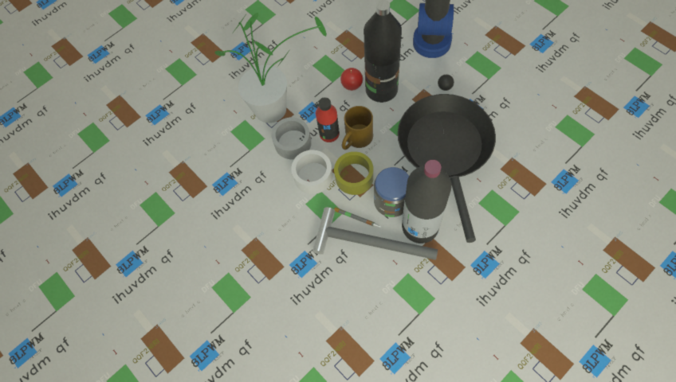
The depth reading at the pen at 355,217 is 1.29 m.
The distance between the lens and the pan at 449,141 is 1.37 m.
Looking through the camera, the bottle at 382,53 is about 1.25 m away.
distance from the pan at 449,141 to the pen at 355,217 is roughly 0.31 m
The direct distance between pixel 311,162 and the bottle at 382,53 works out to 0.32 m.
